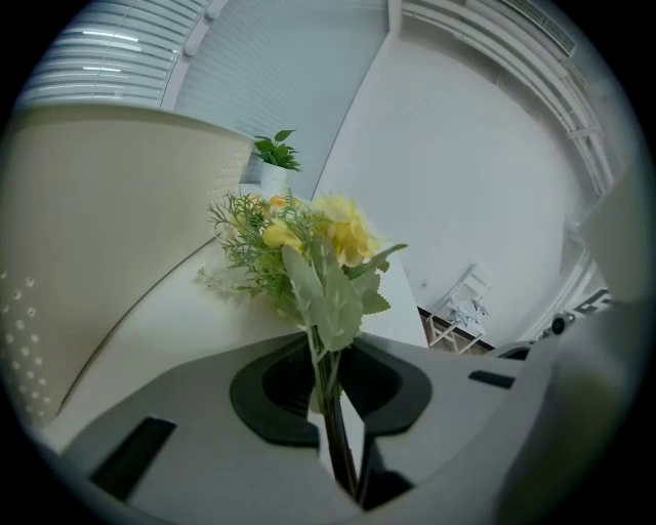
Quick one: the spot at pixel (414, 354) or the spot at pixel (282, 152), which is farther out from the camera? Use a full sentence.

Of the spot at pixel (282, 152) and the spot at pixel (414, 354), the one farther from the camera is the spot at pixel (282, 152).

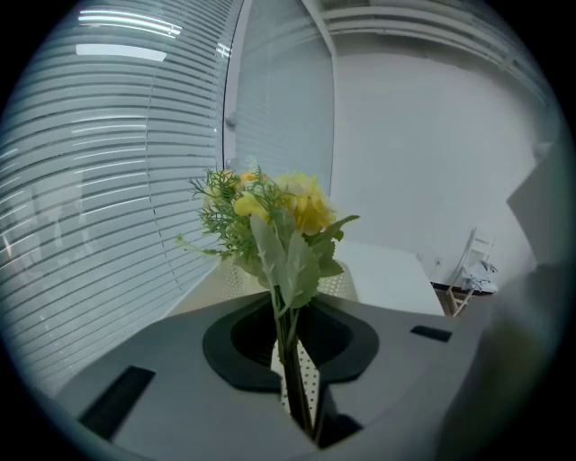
Quick one: the spot at pixel (235, 142) or the spot at pixel (363, 225), which is farther out from the camera? Use a full sentence.

Of the spot at pixel (363, 225) and the spot at pixel (235, 142), the one farther from the camera is the spot at pixel (363, 225).

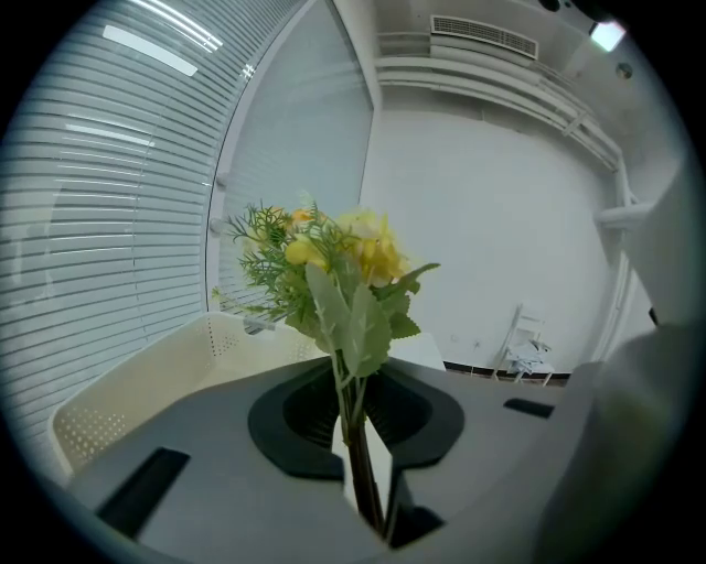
Quick one: the spot at pixel (381, 236) or the spot at pixel (439, 241), which is farther out from the camera? Use a full sentence.

Of the spot at pixel (439, 241) and the spot at pixel (381, 236), the one farther from the camera is the spot at pixel (439, 241).

